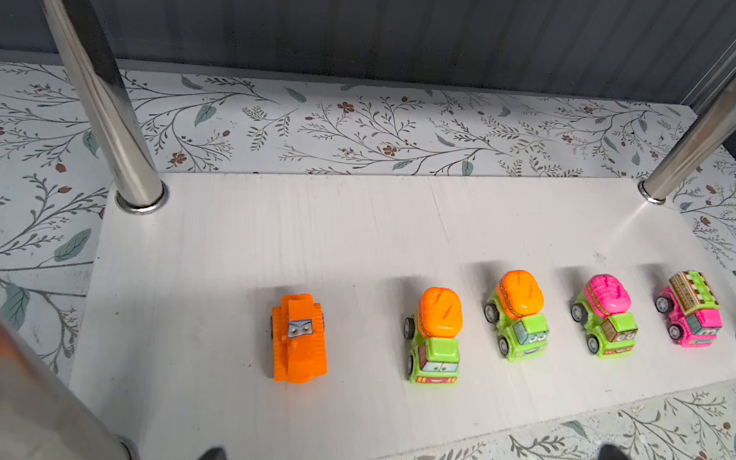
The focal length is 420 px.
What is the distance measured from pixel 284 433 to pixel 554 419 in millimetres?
167

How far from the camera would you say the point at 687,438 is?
0.338 meters

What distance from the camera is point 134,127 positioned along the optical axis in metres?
0.260

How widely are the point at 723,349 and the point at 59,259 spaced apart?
51.8 centimetres

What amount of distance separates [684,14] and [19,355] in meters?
0.775

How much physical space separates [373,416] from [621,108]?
612 mm

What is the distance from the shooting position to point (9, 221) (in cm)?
34.9

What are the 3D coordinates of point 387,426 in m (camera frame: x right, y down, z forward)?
(0.012, 0.105, 0.244)

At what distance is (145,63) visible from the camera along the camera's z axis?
49.2 centimetres

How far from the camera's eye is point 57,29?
199 mm

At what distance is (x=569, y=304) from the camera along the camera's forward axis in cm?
31.5

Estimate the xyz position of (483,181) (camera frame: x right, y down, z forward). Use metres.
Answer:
(0.106, -0.041, 0.375)

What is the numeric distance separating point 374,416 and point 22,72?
44.9 centimetres

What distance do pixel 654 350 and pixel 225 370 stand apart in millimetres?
303

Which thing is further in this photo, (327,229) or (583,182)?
(583,182)

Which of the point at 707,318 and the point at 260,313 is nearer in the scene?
the point at 260,313

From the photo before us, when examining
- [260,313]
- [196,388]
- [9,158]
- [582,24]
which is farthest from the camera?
[582,24]

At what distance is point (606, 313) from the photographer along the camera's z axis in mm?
284

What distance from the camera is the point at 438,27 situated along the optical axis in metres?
0.529

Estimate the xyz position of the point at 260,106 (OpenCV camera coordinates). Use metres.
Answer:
(-0.113, -0.125, 0.472)

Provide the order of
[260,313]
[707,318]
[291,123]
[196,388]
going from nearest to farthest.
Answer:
[196,388] → [260,313] → [707,318] → [291,123]

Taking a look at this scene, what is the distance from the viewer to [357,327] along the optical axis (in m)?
0.276
